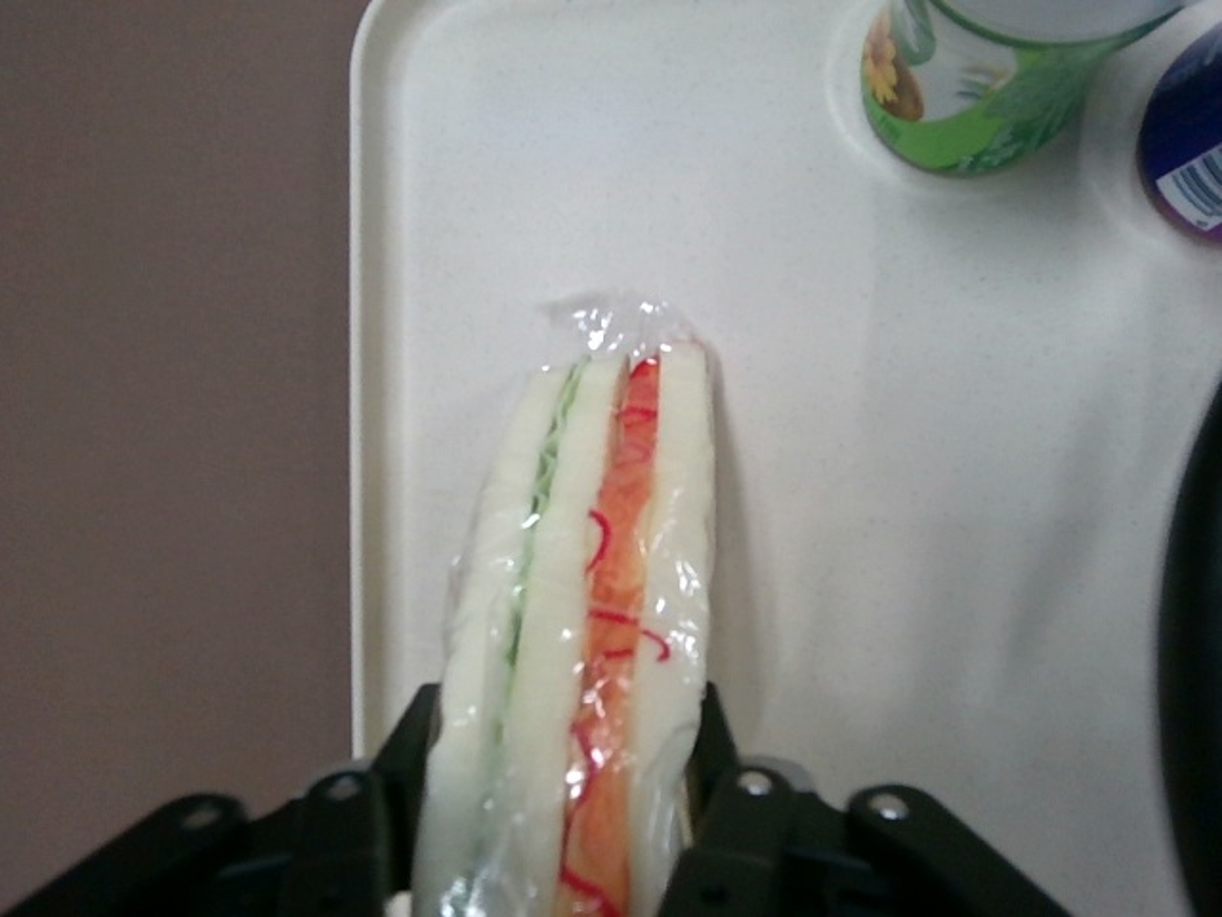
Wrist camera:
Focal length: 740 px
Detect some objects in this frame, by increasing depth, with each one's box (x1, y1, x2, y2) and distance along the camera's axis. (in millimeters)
green white cup: [861, 0, 1184, 174]; 140 mm
white tray: [351, 0, 1222, 917]; 181 mm

